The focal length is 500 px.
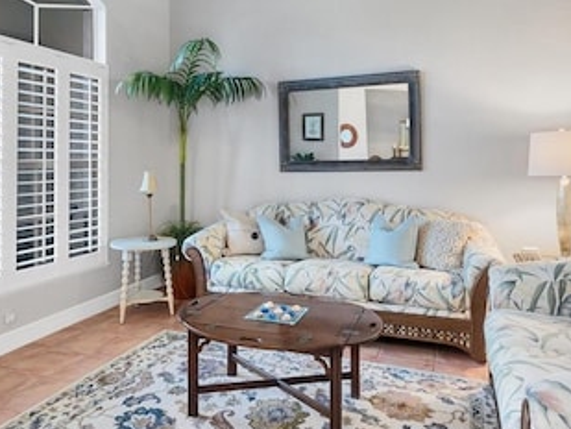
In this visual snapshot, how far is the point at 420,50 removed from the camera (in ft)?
13.6

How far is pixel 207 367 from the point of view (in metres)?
3.16

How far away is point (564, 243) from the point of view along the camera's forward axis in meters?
3.54

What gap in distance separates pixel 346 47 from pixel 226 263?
217 centimetres

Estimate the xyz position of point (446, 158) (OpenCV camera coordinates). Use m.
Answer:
(1.32, -0.49, 4.17)

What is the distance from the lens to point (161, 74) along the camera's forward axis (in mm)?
4788

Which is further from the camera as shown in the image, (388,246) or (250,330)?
(388,246)

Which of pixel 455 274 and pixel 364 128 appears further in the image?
pixel 364 128

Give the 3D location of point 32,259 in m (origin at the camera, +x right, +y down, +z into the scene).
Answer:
(-1.83, 0.31, 3.55)

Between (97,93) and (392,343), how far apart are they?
3043 mm

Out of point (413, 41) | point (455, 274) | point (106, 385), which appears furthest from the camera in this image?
point (413, 41)

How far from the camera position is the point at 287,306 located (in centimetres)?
277

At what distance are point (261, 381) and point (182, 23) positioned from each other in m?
3.68

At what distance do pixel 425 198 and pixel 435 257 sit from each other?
699mm

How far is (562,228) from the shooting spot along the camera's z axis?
11.6ft

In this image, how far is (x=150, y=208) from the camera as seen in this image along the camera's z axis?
174 inches

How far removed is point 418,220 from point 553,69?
1579 mm

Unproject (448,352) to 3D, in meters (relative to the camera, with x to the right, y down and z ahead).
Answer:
(1.08, 0.90, 3.55)

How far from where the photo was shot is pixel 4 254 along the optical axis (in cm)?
331

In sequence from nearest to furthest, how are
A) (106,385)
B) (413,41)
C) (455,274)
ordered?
(106,385), (455,274), (413,41)

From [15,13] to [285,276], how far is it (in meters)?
2.73

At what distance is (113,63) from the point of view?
13.7 ft

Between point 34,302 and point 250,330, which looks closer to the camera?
point 250,330
